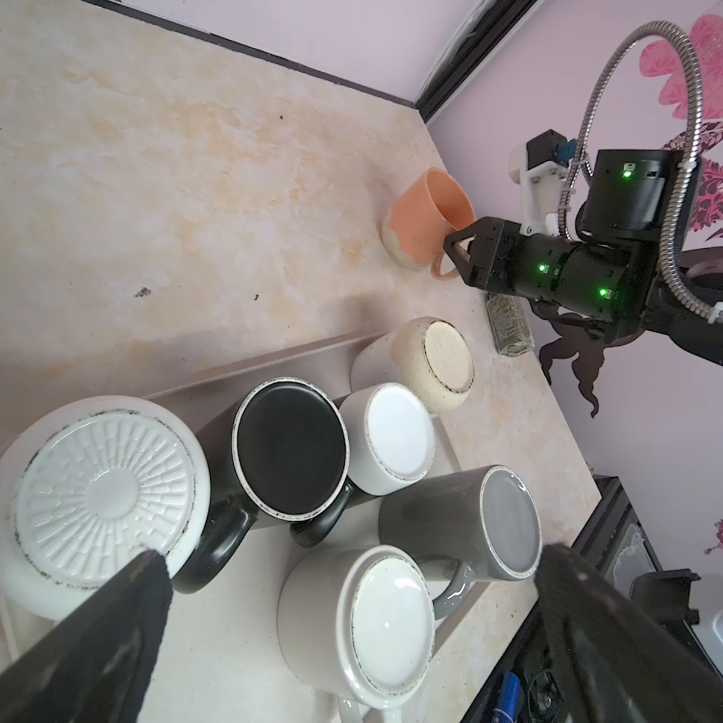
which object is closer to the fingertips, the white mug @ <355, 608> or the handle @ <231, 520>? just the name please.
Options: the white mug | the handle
the handle
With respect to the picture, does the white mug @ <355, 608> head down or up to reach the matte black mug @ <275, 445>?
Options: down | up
up
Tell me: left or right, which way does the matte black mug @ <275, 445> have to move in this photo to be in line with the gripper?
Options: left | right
right
